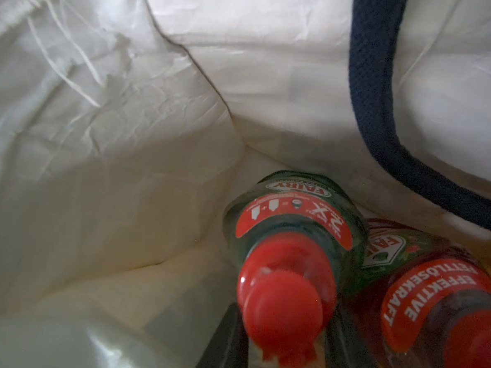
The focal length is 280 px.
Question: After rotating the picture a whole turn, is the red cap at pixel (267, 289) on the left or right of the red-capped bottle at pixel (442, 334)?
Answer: Left.

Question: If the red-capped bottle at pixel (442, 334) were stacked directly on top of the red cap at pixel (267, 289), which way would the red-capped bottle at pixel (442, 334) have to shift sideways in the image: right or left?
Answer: Left.

